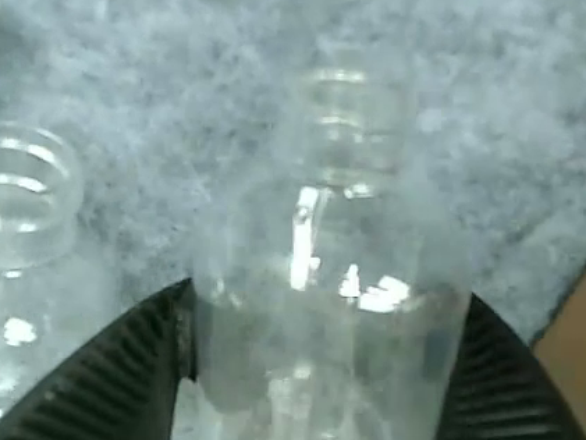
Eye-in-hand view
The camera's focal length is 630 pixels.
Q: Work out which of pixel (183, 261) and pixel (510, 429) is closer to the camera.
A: pixel (510, 429)
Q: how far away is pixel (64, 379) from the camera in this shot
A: roughly 9.4 centimeters
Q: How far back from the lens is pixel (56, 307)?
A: roughly 11.8 centimeters
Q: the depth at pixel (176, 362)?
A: roughly 10.8 centimeters
